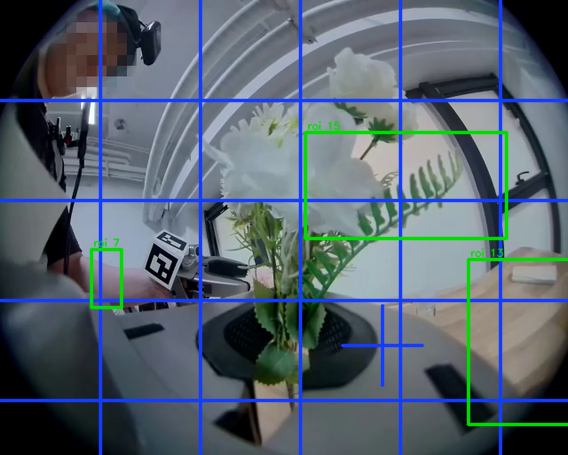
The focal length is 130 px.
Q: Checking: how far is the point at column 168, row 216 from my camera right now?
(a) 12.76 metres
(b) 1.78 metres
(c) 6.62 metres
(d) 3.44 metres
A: (b) 1.78 metres
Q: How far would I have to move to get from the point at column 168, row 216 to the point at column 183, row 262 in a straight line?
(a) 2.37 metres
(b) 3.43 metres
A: (a) 2.37 metres
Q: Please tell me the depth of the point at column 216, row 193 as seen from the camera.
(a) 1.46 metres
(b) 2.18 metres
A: (a) 1.46 metres
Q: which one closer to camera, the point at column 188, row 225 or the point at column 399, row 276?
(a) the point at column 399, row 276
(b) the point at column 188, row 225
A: (a) the point at column 399, row 276
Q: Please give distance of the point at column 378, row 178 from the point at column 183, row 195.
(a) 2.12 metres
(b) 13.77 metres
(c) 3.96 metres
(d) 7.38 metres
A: (a) 2.12 metres
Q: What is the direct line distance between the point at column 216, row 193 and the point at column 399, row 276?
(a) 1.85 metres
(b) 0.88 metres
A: (a) 1.85 metres
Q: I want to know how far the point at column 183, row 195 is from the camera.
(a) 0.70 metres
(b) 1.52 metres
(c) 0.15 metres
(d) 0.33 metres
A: (b) 1.52 metres
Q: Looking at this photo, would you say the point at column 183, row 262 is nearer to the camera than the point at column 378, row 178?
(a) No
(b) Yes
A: (b) Yes
